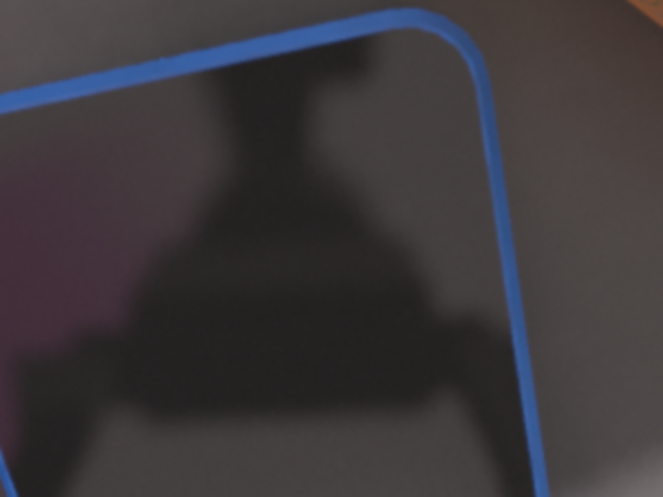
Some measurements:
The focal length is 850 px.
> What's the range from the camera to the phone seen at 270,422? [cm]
approximately 10.9 centimetres
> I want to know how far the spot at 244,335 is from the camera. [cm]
approximately 10.6 centimetres
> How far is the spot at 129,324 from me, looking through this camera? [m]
approximately 0.105 metres
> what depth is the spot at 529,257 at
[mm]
approximately 113 millimetres
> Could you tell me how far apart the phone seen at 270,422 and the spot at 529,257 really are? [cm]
approximately 4.1 centimetres
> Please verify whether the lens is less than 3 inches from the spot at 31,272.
no
